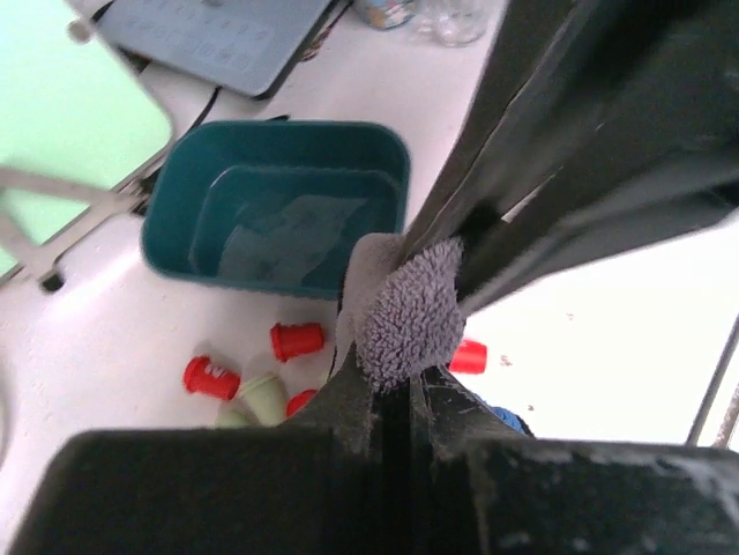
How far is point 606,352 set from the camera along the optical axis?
14.14 inches

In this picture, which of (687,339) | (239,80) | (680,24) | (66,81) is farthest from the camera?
(239,80)

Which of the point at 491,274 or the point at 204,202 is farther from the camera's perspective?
the point at 204,202

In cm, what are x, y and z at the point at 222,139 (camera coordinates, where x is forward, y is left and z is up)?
(45.5, 14.9, 14.1)

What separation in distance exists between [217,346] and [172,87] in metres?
0.34

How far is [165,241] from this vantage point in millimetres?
434

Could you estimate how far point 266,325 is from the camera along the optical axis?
429 millimetres

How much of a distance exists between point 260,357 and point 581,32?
0.39 meters

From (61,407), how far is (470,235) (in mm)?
496

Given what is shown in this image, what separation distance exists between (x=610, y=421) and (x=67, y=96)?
541mm

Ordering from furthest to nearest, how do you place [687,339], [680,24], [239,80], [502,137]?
[239,80], [687,339], [502,137], [680,24]

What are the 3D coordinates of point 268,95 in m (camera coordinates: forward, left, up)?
(0.474, 0.107, 0.193)

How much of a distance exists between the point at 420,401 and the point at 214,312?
393mm

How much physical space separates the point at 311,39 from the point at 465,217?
0.47 m

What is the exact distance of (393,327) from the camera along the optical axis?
10.2 centimetres

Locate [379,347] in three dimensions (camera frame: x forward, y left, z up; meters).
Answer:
(0.101, -0.002, -0.015)

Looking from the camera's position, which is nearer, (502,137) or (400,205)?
(502,137)

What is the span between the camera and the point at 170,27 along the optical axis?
20.74 inches

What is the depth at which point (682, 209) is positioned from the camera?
0.342 ft

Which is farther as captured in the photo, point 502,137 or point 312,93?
point 312,93

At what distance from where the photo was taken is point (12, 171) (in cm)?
38.5

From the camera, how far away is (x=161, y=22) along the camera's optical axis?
533 millimetres

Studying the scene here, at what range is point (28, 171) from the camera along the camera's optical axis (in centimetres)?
42.2
